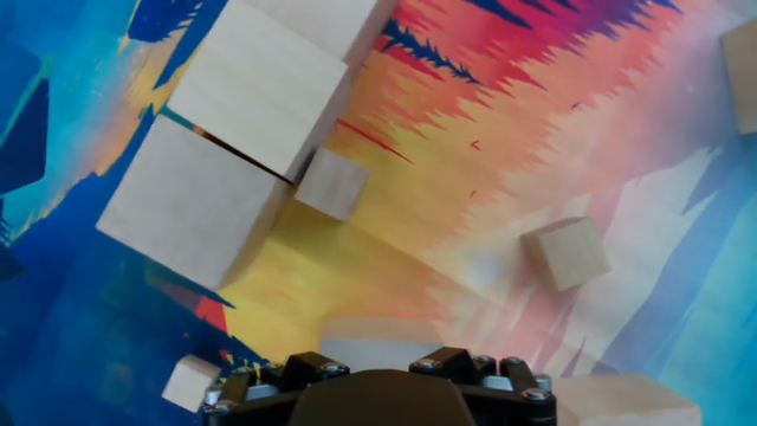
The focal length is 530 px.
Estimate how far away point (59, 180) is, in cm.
29.2
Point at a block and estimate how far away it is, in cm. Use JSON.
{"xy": [563, 247], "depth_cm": 27.6}
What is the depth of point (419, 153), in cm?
30.2
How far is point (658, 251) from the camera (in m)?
0.31
